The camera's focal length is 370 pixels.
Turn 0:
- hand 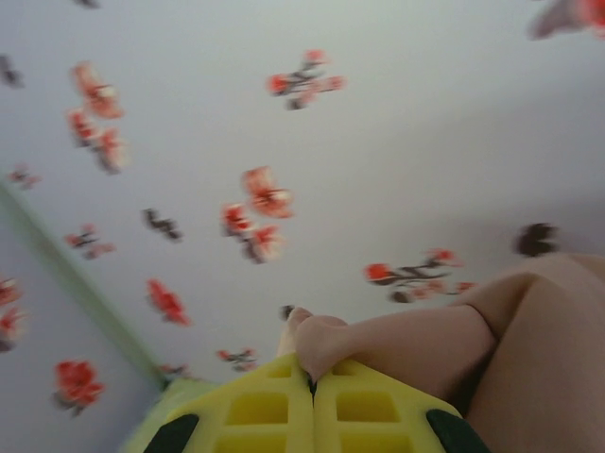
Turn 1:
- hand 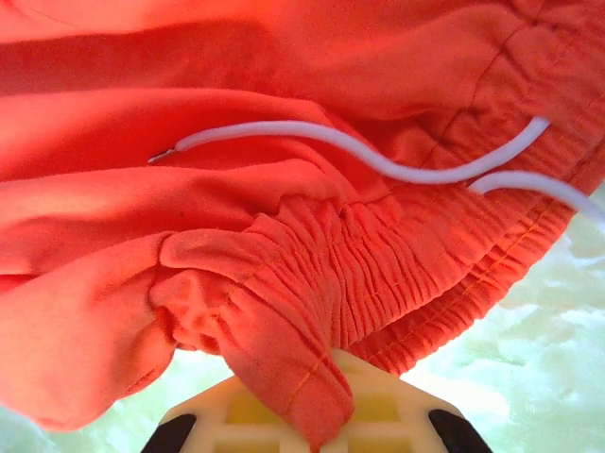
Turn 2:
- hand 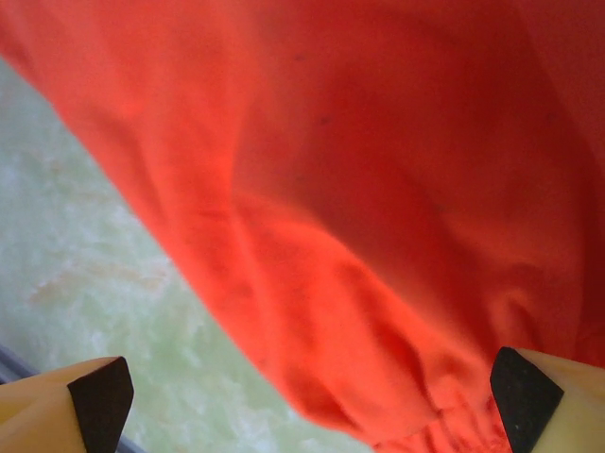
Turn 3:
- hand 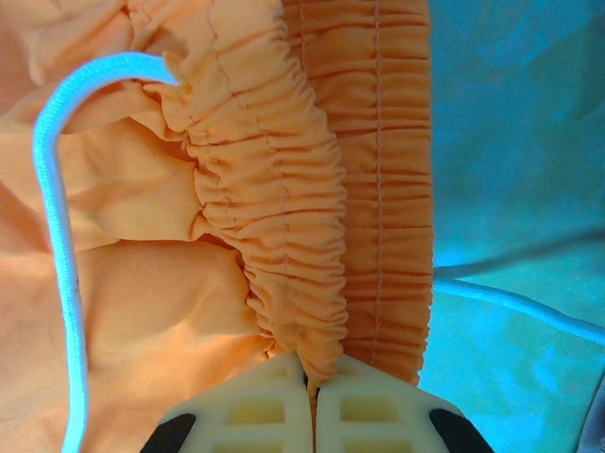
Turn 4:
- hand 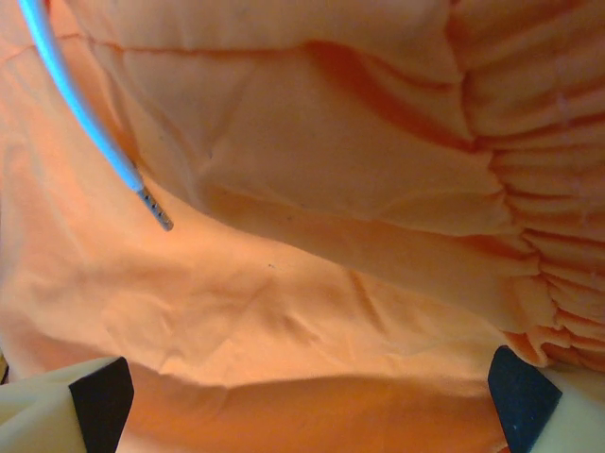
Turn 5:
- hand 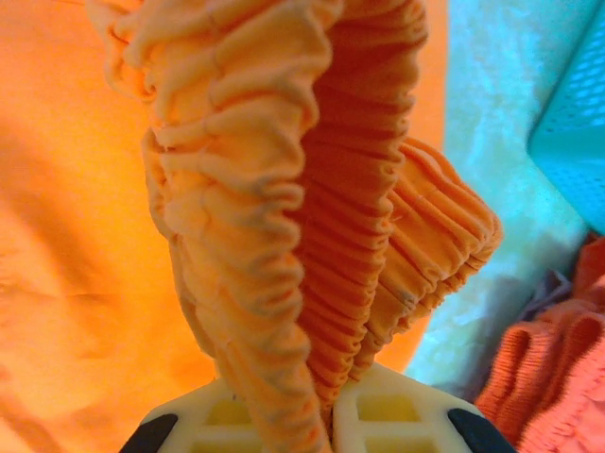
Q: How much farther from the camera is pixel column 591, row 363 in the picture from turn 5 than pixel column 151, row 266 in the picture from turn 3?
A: 18.4 cm.
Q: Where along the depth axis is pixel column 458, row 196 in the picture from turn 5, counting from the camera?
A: ~8.3 cm.
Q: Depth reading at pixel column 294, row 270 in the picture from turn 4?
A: ~11.9 cm.
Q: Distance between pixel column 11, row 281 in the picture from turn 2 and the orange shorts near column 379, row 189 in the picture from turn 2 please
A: ~37.7 cm.
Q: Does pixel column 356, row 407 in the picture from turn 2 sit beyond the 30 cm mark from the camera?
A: No.
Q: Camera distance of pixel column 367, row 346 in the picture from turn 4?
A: ~11.4 cm.
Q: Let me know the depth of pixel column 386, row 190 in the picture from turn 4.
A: ~8.3 cm.
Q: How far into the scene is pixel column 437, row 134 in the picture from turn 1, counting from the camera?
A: ~14.3 cm.
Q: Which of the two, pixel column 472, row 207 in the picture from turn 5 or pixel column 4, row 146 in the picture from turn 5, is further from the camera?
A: Pixel column 4, row 146 in the picture from turn 5.
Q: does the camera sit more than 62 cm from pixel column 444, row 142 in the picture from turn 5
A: No.
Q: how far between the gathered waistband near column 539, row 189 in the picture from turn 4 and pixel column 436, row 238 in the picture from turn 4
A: ~2.4 cm.
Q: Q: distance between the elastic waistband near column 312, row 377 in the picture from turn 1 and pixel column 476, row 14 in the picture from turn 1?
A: ~13.6 cm.
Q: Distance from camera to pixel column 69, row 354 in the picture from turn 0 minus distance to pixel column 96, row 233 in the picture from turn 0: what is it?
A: ~9.7 cm.
